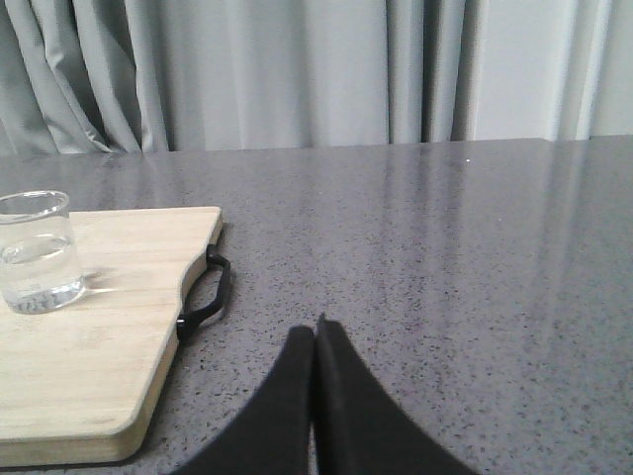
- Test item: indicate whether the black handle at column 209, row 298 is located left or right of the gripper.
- left
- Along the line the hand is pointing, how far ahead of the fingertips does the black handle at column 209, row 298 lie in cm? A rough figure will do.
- 20 centimeters
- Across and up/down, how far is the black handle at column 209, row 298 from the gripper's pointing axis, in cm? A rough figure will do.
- 7 centimeters to the left / 9 centimeters down
